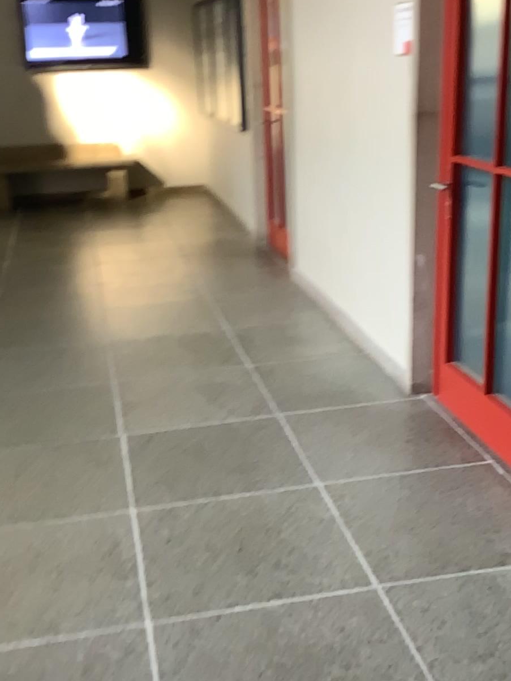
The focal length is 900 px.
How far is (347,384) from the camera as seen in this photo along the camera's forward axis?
430cm

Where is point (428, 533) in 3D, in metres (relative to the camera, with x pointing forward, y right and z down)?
(2.98, 0.58, 0.64)

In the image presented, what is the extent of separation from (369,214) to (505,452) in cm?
154

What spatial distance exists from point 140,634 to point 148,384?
2.00 m

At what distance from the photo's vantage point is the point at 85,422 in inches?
158

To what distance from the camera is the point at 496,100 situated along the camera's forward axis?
3824 mm

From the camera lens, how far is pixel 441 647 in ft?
7.95

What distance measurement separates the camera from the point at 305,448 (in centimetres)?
365

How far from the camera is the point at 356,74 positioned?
14.5 feet

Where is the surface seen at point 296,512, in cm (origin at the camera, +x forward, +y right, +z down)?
(316, 15, 60)

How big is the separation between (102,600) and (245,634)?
0.48 meters

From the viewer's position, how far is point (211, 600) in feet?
8.80

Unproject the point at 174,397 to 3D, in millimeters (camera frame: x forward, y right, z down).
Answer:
(4258, -386, 269)

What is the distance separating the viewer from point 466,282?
3967 millimetres

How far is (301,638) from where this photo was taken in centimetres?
249
